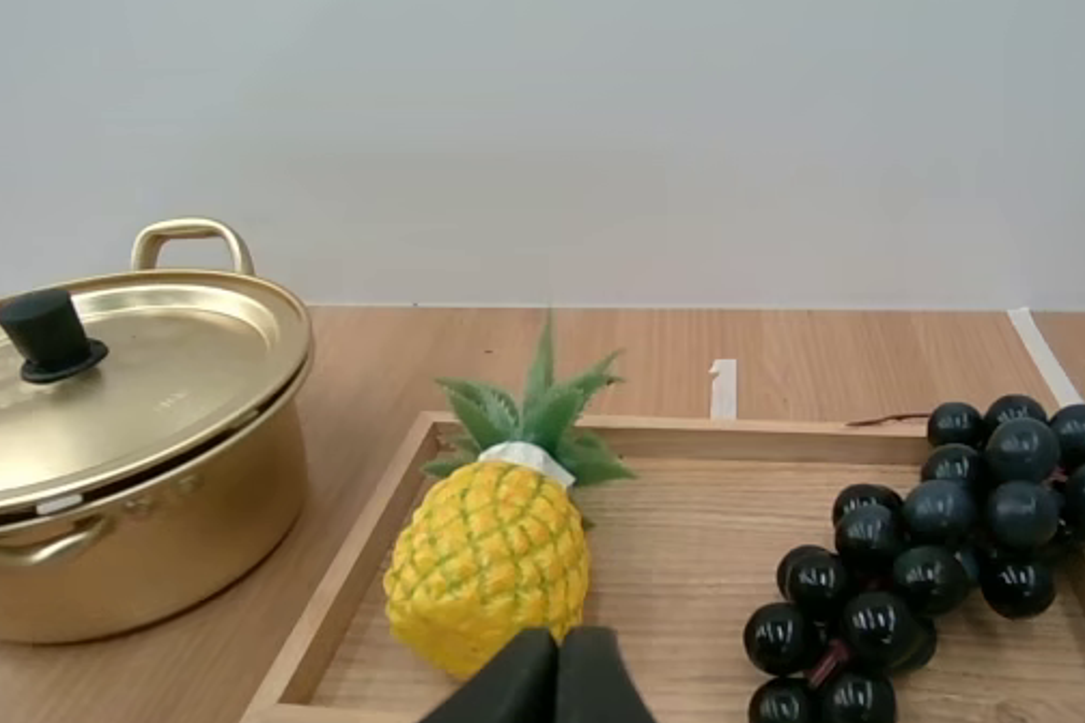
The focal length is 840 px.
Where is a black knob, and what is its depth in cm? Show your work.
Location: (41, 325)
Edge pixels: (33, 292), (70, 375)
Size in the image = sqrt((70 - 33)^2 + (375 - 292)^2) = 91 px
Physical size: about 3.0 cm
Distance = focal length * physical size / size in the image = 840 * 3.0 / 91 = 27.7 cm
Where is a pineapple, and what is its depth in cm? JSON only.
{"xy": [491, 556], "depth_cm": 22.9}
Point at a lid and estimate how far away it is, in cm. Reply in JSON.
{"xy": [95, 397], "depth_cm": 28.3}
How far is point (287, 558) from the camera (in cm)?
32.5
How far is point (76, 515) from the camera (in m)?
0.244
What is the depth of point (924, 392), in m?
0.408
